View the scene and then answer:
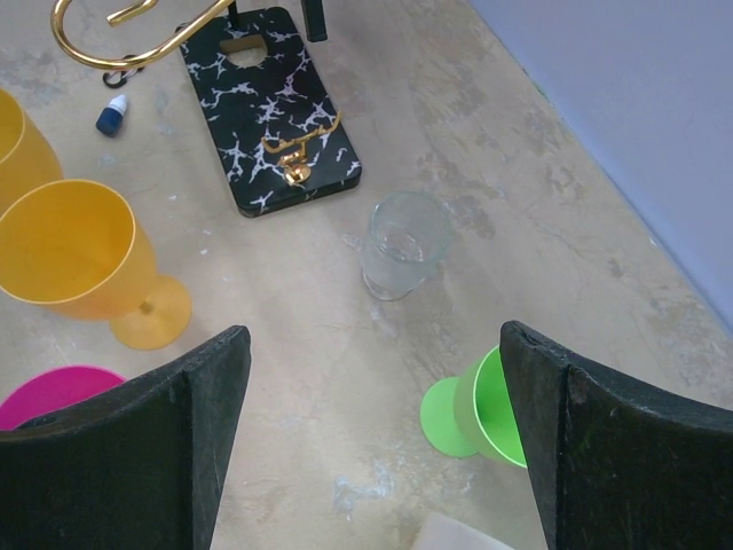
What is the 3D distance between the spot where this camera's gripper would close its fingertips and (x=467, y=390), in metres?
0.162

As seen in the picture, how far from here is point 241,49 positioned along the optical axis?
53.3 cm

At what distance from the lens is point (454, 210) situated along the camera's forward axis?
0.513m

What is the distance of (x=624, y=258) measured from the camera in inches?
20.59

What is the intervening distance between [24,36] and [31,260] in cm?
39.0

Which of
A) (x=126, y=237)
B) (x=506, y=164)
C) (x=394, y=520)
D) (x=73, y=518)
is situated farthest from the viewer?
(x=506, y=164)

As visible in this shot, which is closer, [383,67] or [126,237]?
[126,237]

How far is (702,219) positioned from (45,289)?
2.077ft

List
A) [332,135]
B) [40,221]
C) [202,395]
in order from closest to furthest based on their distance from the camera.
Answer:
[202,395] → [40,221] → [332,135]

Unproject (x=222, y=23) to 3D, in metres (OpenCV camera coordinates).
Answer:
(-0.183, -0.310, 0.536)

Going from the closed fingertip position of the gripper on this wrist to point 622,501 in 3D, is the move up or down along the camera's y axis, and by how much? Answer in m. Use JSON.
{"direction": "down", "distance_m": 0.022}

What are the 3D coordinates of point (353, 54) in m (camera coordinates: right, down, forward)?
(-0.027, -0.290, 0.572)

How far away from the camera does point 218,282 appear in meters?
0.448

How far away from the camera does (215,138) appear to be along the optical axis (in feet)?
1.580

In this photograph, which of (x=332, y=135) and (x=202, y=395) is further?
(x=332, y=135)

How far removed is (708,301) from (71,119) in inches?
29.73

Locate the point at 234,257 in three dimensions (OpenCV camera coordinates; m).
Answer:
(-0.143, -0.024, 0.459)

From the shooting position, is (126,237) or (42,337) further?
(42,337)

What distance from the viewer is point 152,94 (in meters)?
0.511

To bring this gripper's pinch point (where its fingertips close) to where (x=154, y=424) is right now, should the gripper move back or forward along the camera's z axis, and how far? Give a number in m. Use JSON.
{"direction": "back", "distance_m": 0.063}

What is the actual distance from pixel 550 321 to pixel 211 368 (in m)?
0.434

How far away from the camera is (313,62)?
55.8 cm

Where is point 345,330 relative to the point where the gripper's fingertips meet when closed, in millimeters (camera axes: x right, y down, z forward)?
(-28, 33, 299)

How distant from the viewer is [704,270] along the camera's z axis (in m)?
0.525

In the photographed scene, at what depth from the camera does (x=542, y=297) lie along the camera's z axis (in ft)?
1.610

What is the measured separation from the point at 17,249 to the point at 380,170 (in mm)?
349

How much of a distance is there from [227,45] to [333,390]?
1.368 ft
